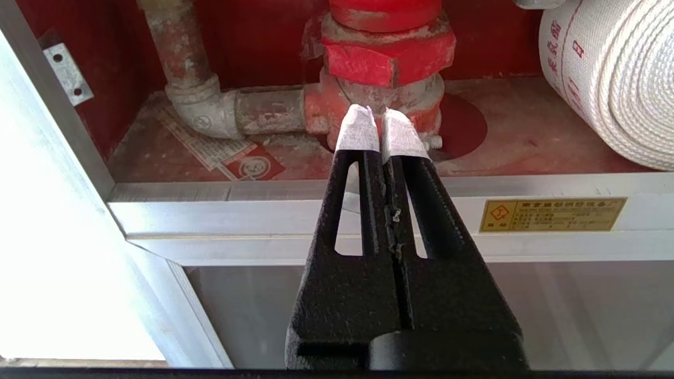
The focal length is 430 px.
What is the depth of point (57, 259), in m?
0.735
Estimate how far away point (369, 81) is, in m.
0.285
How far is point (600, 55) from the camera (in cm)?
25.4
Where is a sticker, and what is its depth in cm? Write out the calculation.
Location: (562, 214)
Edge pixels: (483, 215), (618, 214)
Size in the image = sqrt((618 - 483)**2 + (215 - 214)**2) = 135 px
Real size ~ 9.0 cm
Depth = focal length * real size / size in the image = 430 * 9.0 / 135 = 28.7 cm
